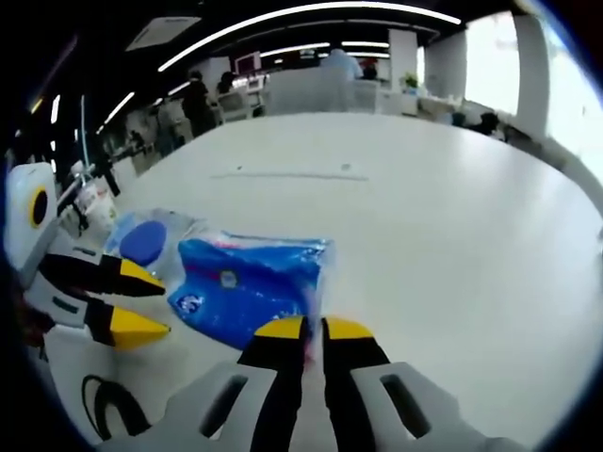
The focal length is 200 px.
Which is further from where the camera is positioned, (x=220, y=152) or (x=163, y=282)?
(x=220, y=152)

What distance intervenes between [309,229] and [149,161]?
16.791ft

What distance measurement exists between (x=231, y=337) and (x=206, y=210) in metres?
0.198

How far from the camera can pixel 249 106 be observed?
2.137 m

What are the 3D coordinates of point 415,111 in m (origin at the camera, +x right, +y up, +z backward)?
(2.762, 3.075, -4.006)

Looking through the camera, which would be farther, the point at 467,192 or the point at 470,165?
the point at 470,165

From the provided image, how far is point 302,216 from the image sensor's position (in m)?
0.228

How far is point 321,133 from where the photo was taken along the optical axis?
48.0 cm

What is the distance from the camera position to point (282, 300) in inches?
5.37

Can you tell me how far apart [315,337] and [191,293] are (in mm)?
110

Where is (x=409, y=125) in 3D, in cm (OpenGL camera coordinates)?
(32.7, 34.2, -53.5)

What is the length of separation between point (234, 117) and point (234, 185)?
2.576 m

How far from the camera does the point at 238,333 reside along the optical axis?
0.401ft

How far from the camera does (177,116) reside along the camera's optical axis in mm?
3523

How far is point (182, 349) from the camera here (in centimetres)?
11.7

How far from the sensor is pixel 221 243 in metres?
0.206

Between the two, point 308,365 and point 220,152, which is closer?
point 308,365

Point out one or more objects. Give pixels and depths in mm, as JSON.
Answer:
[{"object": "white tabletop", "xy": [452, 236], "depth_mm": 179}, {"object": "blue tissue pack", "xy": [247, 286], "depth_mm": 145}]
